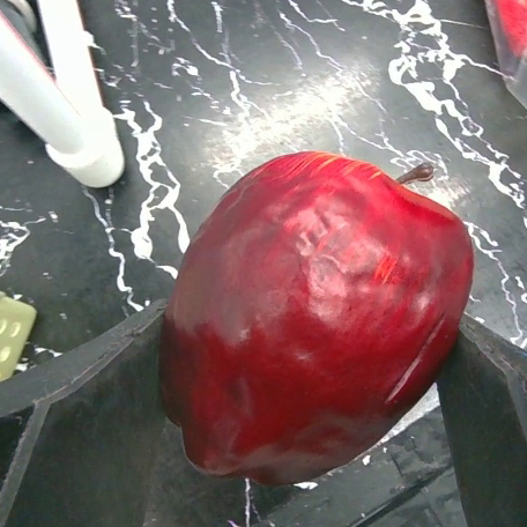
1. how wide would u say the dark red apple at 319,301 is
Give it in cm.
7.0 cm
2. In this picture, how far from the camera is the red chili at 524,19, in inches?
13.0 in
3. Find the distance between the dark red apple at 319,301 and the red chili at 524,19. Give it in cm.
31.7 cm
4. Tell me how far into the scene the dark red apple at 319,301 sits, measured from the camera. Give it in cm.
10.1 cm
